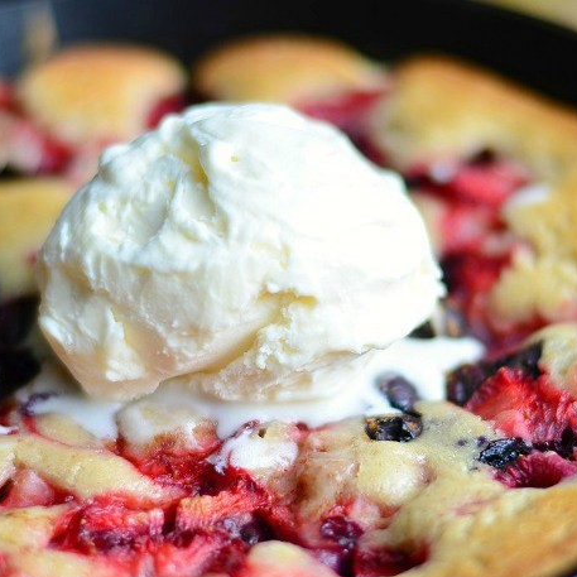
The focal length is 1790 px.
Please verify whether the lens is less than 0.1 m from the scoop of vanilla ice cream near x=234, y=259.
No
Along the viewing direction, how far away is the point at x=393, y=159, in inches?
12.8
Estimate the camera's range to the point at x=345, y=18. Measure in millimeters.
358
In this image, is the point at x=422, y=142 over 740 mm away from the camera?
No
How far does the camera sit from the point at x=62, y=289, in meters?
0.270
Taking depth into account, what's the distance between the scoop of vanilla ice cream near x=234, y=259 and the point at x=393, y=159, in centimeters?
7.4
